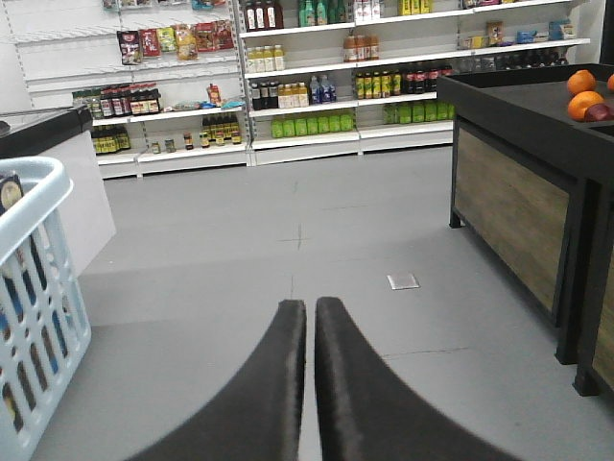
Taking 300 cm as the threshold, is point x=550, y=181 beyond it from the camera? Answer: No
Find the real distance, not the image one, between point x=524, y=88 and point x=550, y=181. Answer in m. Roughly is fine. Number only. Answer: 0.87
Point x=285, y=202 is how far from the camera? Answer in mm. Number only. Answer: 3089
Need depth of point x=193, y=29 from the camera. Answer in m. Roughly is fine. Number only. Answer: 3.93
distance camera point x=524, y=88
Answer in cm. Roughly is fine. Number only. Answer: 210
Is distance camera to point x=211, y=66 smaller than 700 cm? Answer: Yes
